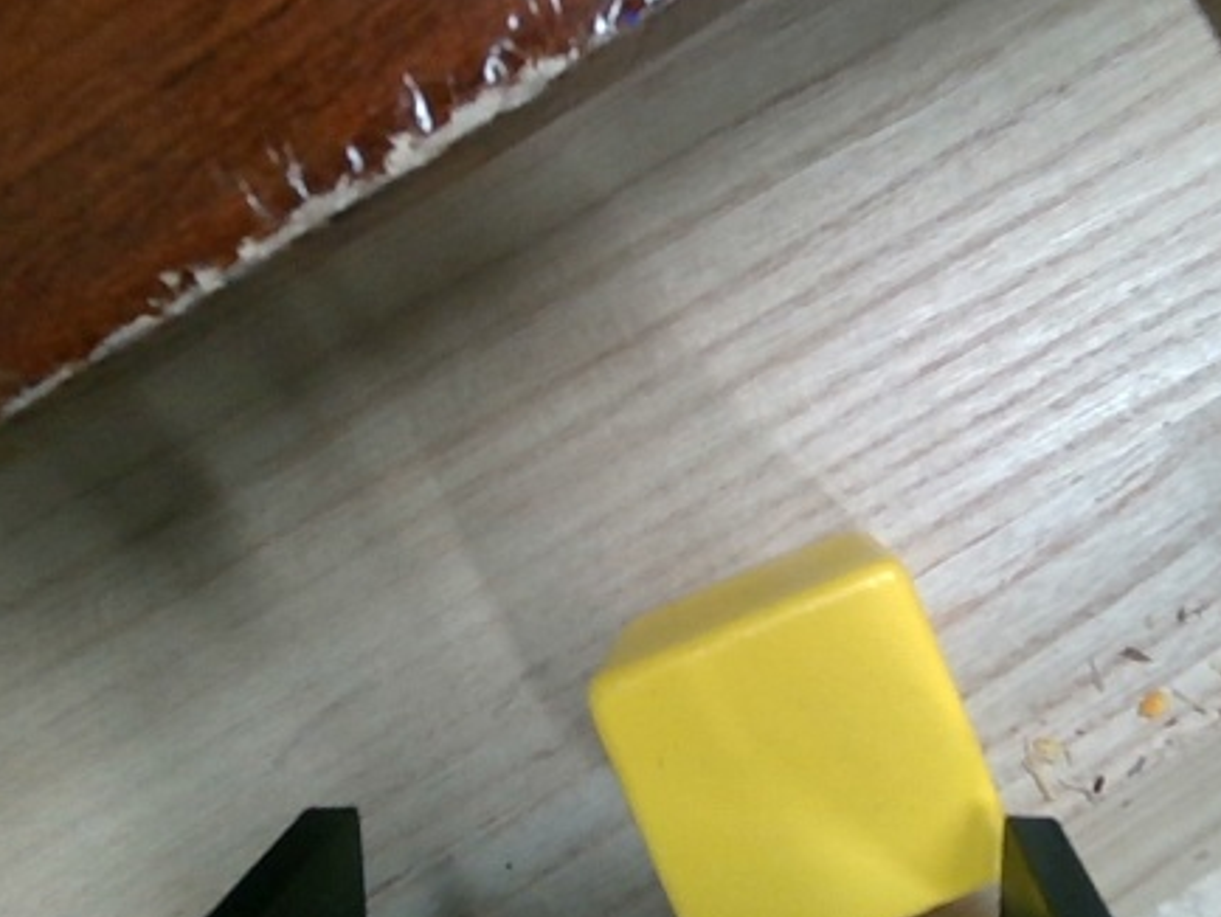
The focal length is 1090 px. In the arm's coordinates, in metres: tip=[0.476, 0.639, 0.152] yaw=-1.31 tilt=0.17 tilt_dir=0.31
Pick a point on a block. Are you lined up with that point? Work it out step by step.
Block: at (777, 710)
Going straight down, the gripper lands at: (692, 842)
Error right in the picture ≈ 0.013 m
Error up in the picture ≈ 0.022 m
Picture right, in the arm's axes = (cos(yaw), sin(yaw)) = (cos(-1.31), sin(-1.31)) = (0.258, -0.966)
Picture up, in the arm's axes = (-sin(yaw), cos(yaw)) = (0.966, 0.258)
Move = error right * picture right + error up * picture up = 0.013 * (0.258, -0.966) + 0.022 * (0.966, 0.258) = (0.025, -0.007) m
Goal = tip + move = (0.476, 0.639) + (0.025, -0.007) = (0.501, 0.632) m
Distance to move = sqrt(0.025^2 + (-0.007)^2) = 0.026 m
Lined up (within 0.02 m)? 0.026 >= 0.02, so no
